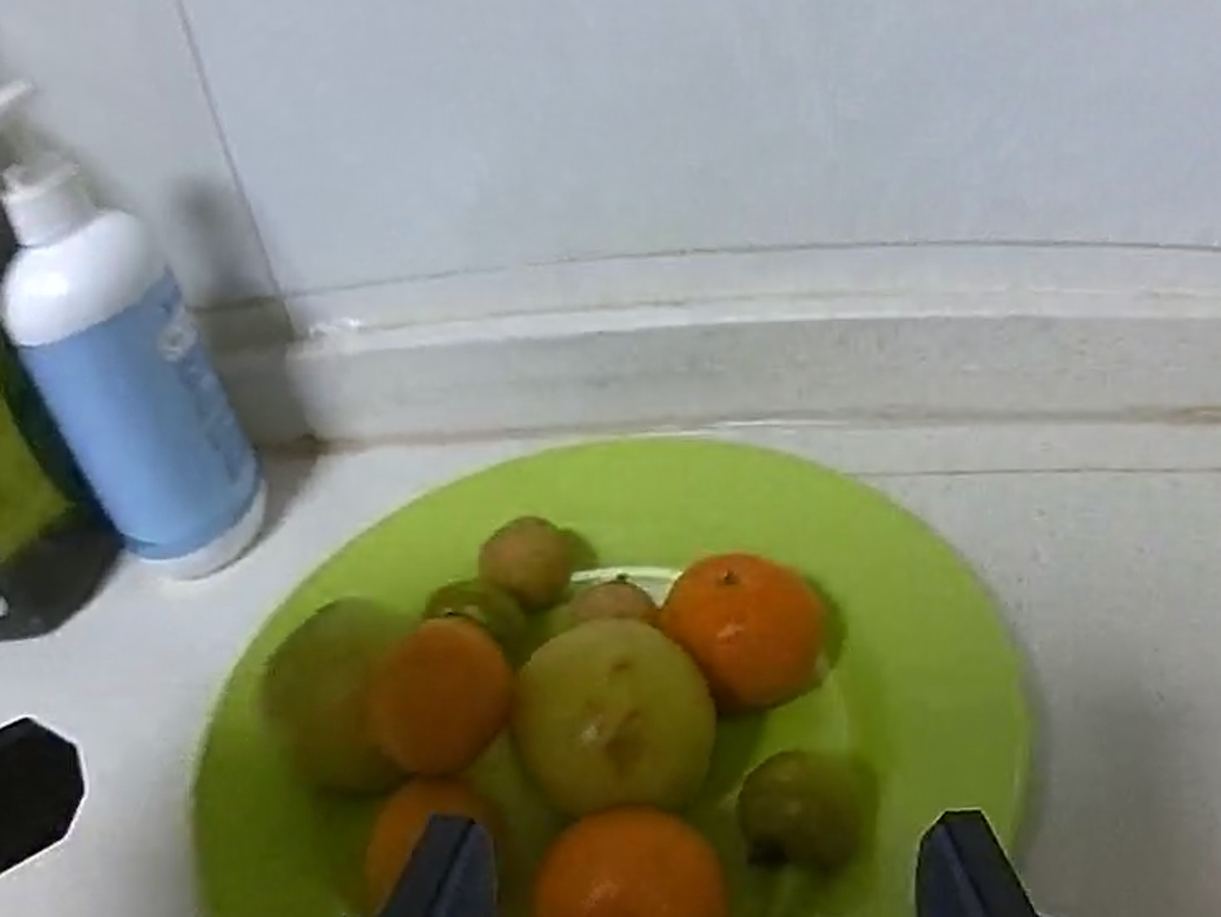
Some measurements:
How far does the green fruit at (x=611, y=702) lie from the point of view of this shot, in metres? The camera is 0.218 m from the green fruit at (x=611, y=702).
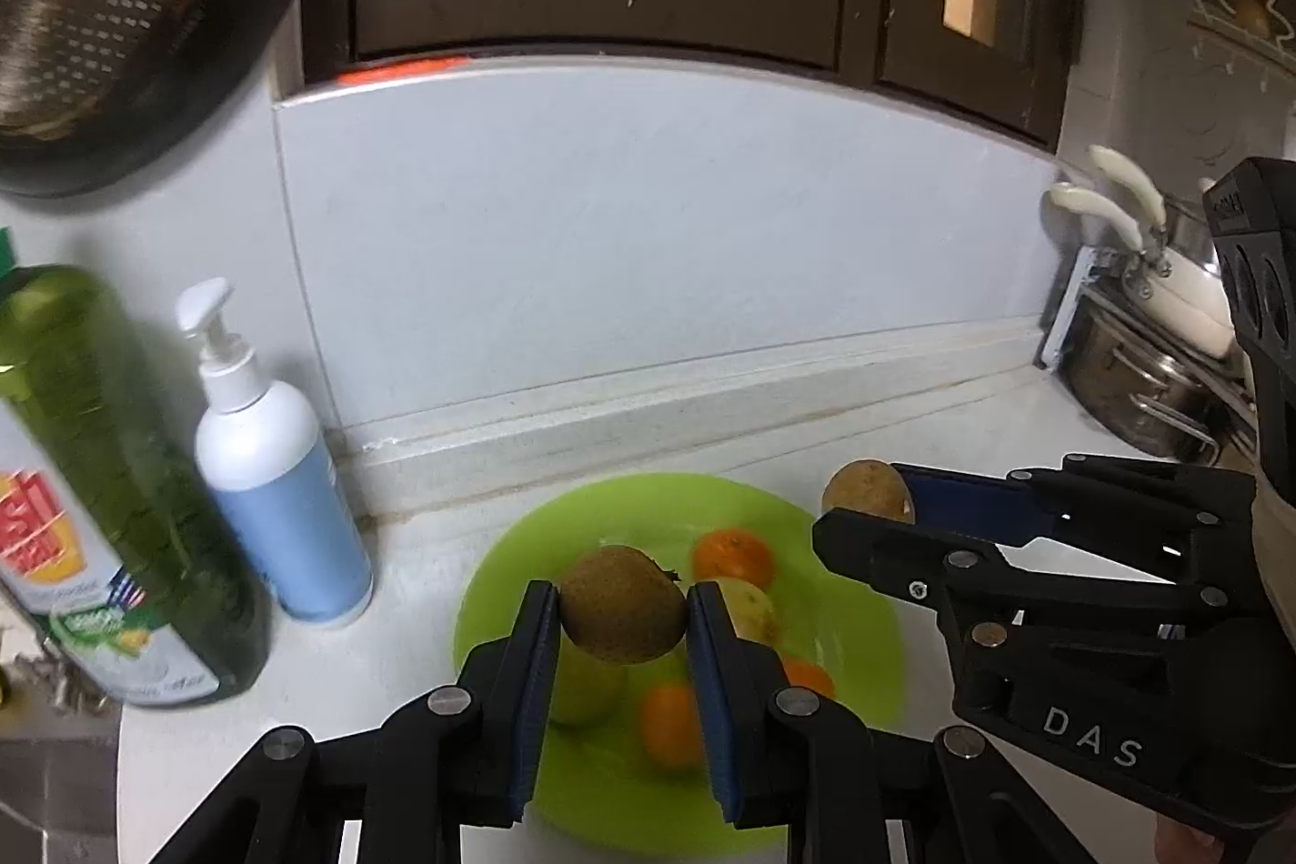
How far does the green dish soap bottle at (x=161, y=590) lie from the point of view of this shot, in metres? The camera is 0.168 m from the green dish soap bottle at (x=161, y=590).
